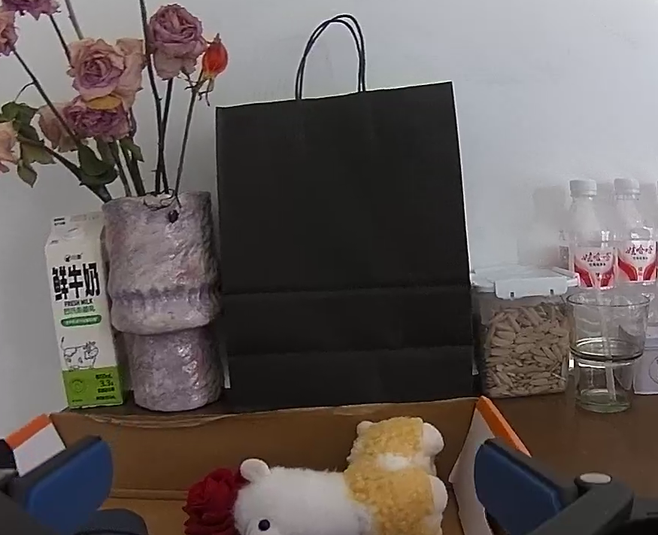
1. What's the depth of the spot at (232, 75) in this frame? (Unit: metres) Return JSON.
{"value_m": 0.67}
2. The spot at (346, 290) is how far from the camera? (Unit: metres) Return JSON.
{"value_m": 0.57}
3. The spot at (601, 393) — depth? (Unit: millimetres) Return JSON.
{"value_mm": 508}
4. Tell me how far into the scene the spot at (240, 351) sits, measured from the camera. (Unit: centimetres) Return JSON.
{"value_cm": 59}
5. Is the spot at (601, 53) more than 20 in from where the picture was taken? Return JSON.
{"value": true}
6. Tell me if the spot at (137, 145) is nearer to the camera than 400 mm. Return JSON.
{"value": false}
